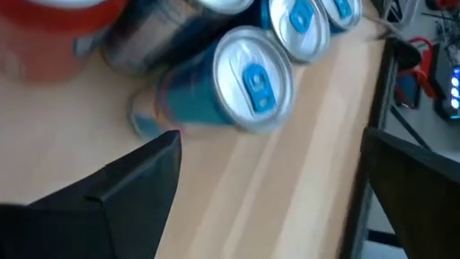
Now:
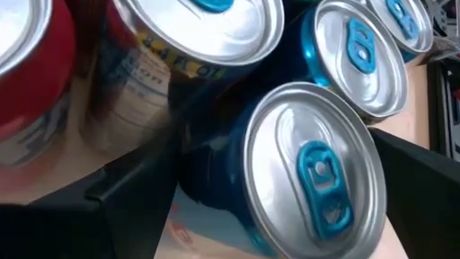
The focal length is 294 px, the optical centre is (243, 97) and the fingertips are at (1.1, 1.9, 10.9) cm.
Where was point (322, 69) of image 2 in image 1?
[270, 25]
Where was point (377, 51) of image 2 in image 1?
[313, 21]
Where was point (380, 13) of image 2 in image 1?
out of view
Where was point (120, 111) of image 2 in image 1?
[146, 31]
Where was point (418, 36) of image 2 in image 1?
[351, 17]
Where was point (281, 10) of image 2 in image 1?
out of view
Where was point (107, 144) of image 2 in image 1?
[124, 57]
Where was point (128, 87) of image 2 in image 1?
[157, 16]
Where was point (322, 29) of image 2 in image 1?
out of view
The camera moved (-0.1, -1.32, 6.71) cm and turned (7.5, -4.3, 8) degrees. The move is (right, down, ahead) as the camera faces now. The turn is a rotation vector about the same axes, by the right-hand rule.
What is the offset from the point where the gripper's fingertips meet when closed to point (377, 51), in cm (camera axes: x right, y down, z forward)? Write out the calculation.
Match in image 1: (313, 21)
Lens distortion: small
With the camera's turn undone = (313, 21) rotated by (-7.5, 4.3, -8) degrees = (326, 49)
Shift in x = 326 - 377 = -51 px
Pixels from centre = 326 - 243 = 83 px
Depth = (focal length × move right - pixels from centre × move ahead) / shift = (294 × (-0.1) - 83 × 6.71) / (-51) = (-29.4 - 556.93) / (-51) = -586.33 / (-51) = 11.5 cm
Right of the camera = (x - centre x) × depth / focal length = (377 - 243) × 11.5 / 294 = 5.2 cm
Down from the camera = (y - centre y) × depth / focal length = (51 - 97) × 11.5 / 294 = -1.8 cm
Offset = (right, down, depth) - fingertips = (5.2, -1.8, 11.5) - (1.1, 1.9, 10.9) = (4.1, -3.7, 0.6) cm
Between the fingers? no
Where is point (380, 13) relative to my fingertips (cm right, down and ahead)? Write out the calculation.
Match in image 1: out of view, so can't triangulate
Depth ≈ 13.6 cm
Right of the camera = (x - centre x) × depth / focal length = (380 - 243) × 13.6 / 294 = 6.3 cm
Down from the camera = (y - centre y) × depth / focal length = (13 - 97) × 13.6 / 294 = -3.9 cm
Offset = (right, down, depth) - fingertips = (6.3, -3.9, 13.6) - (1.1, 1.9, 10.9) = (5.2, -5.8, 2.7) cm
Between the fingers? no
